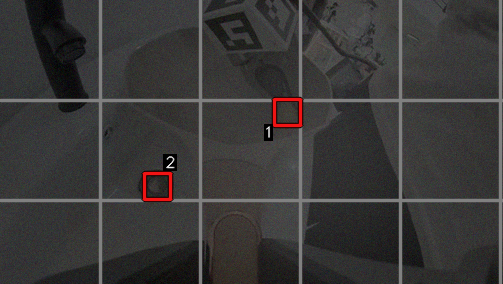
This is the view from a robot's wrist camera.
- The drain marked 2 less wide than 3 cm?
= No.
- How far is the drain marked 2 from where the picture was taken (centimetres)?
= 28.3
